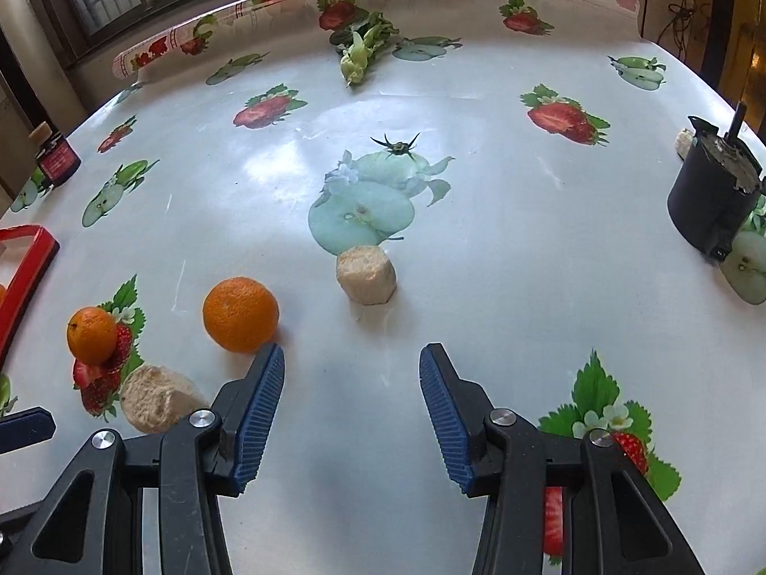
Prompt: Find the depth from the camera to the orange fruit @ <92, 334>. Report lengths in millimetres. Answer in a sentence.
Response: By my estimate, the orange fruit @ <92, 334> is 156mm from the camera.

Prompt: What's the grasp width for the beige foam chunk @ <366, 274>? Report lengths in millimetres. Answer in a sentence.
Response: The real-world width of the beige foam chunk @ <366, 274> is close to 26mm.

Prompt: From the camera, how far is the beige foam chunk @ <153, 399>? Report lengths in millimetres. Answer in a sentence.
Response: Relative to the camera, the beige foam chunk @ <153, 399> sits at a depth of 122mm.

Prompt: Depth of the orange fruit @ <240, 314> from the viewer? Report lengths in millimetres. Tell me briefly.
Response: Measured from the camera, the orange fruit @ <240, 314> is 142mm away.

